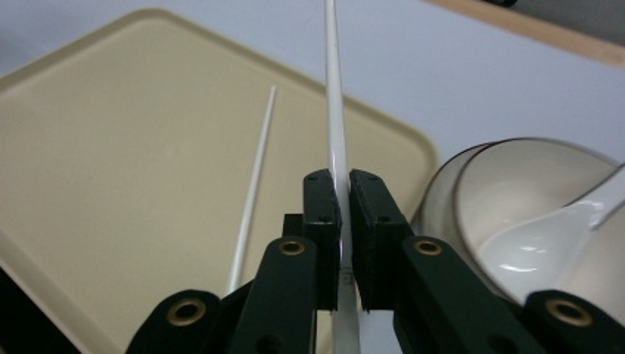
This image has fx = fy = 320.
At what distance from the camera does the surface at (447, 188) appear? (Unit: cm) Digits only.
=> 21.5
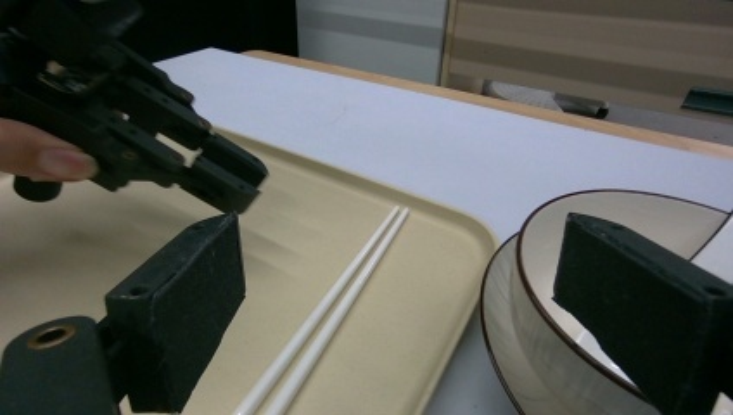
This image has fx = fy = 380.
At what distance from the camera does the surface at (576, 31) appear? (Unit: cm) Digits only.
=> 114.3
